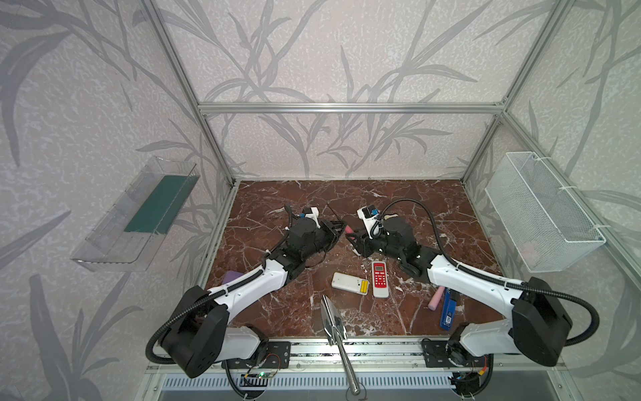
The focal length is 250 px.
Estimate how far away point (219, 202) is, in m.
1.202
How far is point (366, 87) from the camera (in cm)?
93.6
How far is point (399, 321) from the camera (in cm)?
82.6
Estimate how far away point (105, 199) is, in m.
0.612
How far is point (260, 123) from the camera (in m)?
1.049
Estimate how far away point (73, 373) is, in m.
0.535
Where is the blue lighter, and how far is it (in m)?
(448, 306), 0.816 m
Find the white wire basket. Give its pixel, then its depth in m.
(551, 230), 0.638 m
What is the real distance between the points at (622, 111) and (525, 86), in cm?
35.1
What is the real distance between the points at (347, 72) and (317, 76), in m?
0.108
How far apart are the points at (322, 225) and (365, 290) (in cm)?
32.0
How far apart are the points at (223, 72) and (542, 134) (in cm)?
112.7
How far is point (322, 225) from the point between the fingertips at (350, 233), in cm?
11.5
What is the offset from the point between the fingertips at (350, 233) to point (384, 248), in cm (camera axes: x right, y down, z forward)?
9.1, 3.0, -10.9
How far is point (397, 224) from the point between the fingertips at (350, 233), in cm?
21.3
